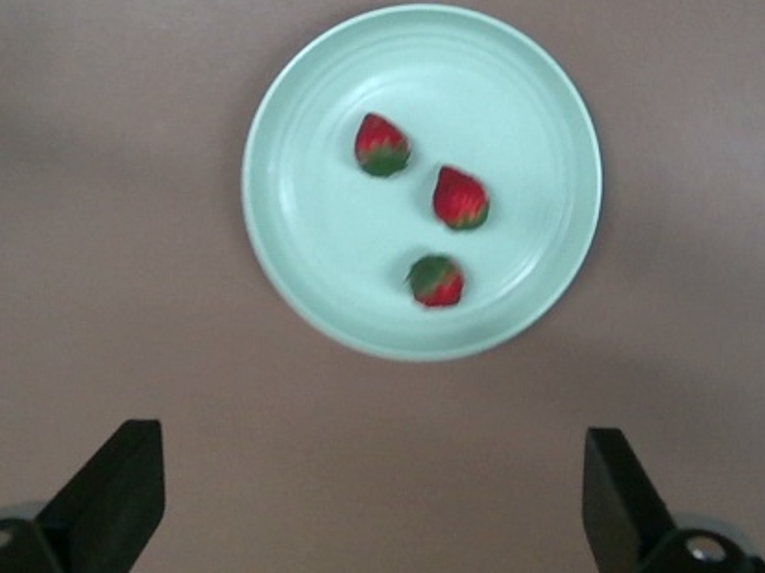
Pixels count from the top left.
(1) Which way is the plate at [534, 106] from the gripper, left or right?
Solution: right
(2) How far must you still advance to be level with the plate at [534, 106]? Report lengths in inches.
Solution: about 9.9 in
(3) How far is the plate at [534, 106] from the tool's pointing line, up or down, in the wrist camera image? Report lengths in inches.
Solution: up by 3.6 in
